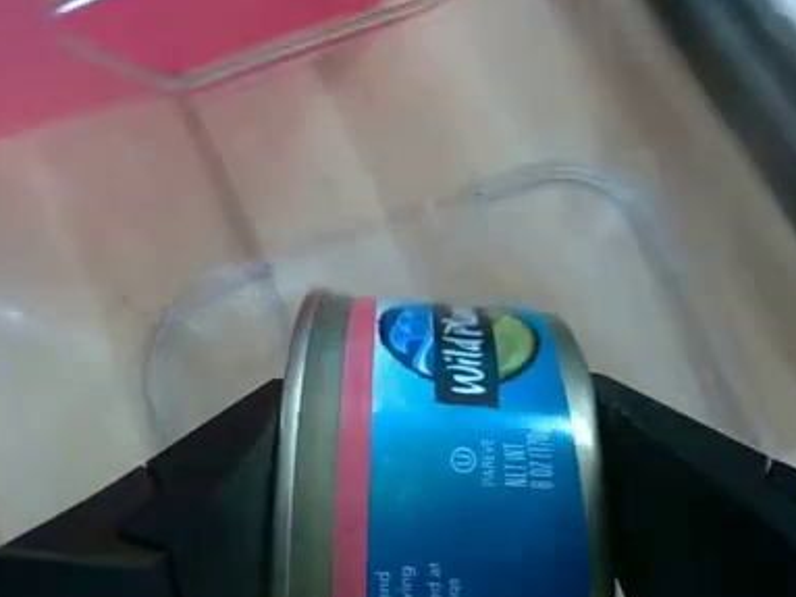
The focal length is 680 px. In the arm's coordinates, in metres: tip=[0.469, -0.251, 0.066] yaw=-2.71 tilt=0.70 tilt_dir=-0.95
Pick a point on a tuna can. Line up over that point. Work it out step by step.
Tuna can: at (431, 481)
Going straight down, the gripper lands at: (449, 412)
Gap right in the image ≈ -0.001 m
Gap up in the image ≈ -0.012 m
Image right, in the arm's axes = (cos(yaw), sin(yaw)) = (cos(-2.71), sin(-2.71)) = (-0.908, -0.418)
Image up, in the arm's axes = (-sin(yaw), cos(yaw)) = (0.418, -0.908)
Move = gap right · image right + gap up · image up = -0.001 · (-0.908, -0.418) + (-0.012) · (0.418, -0.908) = (-0.004, 0.011) m
Goal = tip + move = (0.469, -0.251) + (-0.004, 0.011) = (0.465, -0.240) m
Length of the move = √((-0.004)² + 0.011²) = 0.012 m
Lined up before moving (within 0.02 m)? 0.012 < 0.02, so yes
